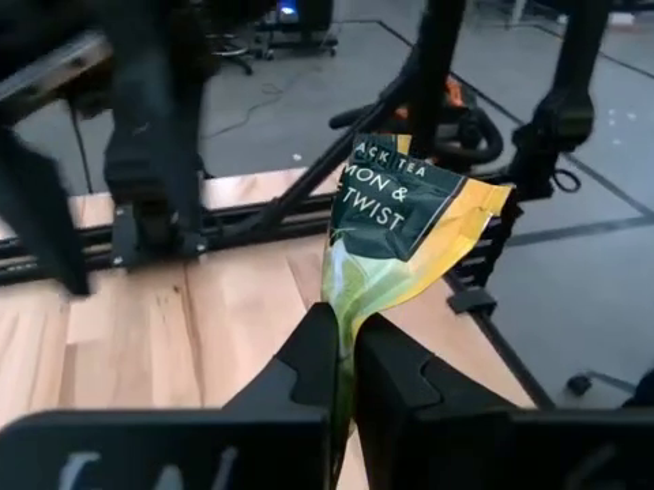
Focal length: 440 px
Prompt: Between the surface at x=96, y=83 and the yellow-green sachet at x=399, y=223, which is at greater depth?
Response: the surface at x=96, y=83

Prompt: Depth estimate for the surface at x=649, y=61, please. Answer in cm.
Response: 400.4cm

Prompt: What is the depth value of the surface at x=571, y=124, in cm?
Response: 68.3cm

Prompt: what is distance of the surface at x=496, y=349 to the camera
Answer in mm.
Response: 521mm

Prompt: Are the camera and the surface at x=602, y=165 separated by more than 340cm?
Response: no

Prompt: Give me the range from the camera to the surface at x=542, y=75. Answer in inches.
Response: 144.7in

